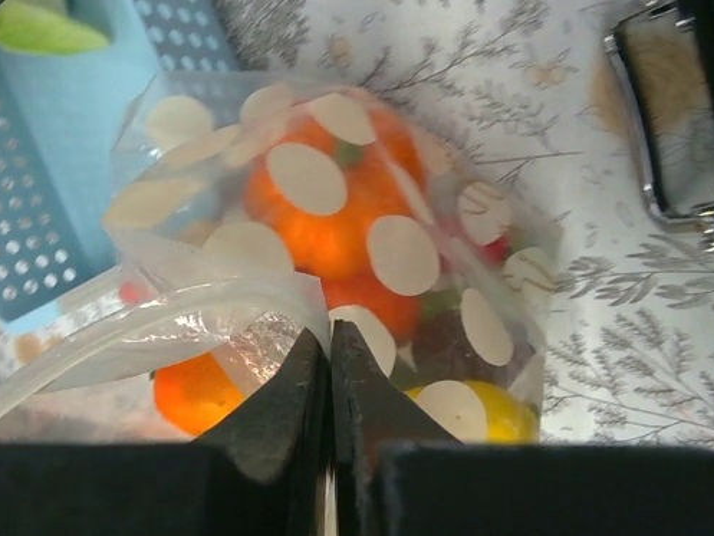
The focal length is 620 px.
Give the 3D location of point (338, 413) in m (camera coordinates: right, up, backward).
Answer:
(-0.003, -0.022, -0.093)

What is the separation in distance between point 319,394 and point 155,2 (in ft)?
0.898

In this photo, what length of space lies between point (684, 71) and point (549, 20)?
2.48 inches

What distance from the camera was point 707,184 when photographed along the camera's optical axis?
0.912ft

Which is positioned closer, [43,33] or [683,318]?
[683,318]

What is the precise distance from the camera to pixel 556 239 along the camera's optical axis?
313mm

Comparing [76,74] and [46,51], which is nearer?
[46,51]

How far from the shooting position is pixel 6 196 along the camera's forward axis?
42.2 cm

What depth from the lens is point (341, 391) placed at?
104 mm

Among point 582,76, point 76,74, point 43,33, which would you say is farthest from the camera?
point 76,74

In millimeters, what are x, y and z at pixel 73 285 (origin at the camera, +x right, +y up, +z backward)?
(-207, -13, -446)

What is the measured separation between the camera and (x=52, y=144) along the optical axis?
448 millimetres

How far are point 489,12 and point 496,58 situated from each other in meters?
0.022

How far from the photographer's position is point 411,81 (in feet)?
1.066

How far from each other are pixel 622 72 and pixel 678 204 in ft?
0.212

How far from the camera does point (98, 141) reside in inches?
16.83

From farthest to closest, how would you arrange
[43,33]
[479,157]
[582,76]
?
[43,33] > [479,157] > [582,76]

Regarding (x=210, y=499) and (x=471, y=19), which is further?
(x=471, y=19)

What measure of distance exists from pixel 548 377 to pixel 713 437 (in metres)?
0.080

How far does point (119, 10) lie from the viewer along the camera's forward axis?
0.391 m

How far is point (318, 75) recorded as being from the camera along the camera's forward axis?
34.7 cm

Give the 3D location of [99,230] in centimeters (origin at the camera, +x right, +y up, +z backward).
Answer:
(-18.9, 2.8, -44.9)

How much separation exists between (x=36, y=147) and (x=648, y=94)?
40.8cm
